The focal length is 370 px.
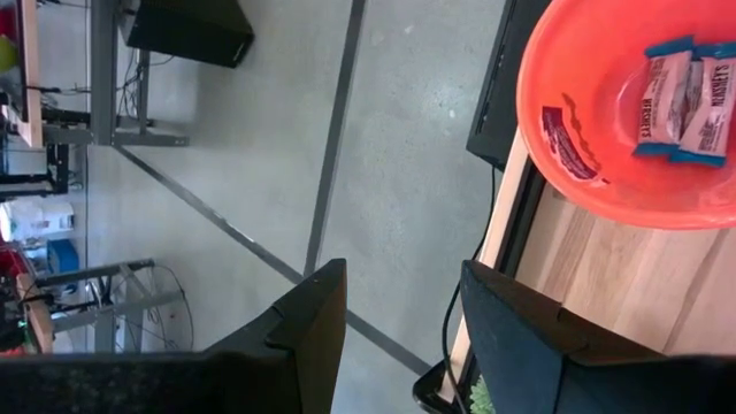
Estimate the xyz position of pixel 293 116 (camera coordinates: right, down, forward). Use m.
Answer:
(-0.388, -0.470, 1.864)

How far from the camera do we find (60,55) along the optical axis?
2964mm

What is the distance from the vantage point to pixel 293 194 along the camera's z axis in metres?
1.923

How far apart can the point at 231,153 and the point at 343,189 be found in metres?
0.941

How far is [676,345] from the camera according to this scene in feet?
1.032

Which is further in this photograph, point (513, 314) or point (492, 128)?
point (492, 128)

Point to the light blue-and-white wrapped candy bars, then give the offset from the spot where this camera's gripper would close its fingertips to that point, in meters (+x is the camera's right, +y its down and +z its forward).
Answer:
(687, 93), offset (0.228, -0.107, 0.169)

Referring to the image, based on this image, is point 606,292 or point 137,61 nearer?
point 606,292

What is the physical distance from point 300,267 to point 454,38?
50.87 inches

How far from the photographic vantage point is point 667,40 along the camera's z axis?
0.933 ft

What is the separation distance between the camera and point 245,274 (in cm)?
229.9

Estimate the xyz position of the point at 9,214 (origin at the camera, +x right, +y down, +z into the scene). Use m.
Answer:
(-3.643, 0.040, 3.716)

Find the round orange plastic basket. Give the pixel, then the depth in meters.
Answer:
(575, 173), 0.251 meters

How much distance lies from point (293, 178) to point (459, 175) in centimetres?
91.9

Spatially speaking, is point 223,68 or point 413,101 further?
point 223,68

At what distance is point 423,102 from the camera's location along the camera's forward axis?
1386 mm

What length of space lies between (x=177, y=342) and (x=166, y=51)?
2.332 metres

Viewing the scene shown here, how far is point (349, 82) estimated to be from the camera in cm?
160.8

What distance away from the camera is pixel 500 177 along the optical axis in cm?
123.7
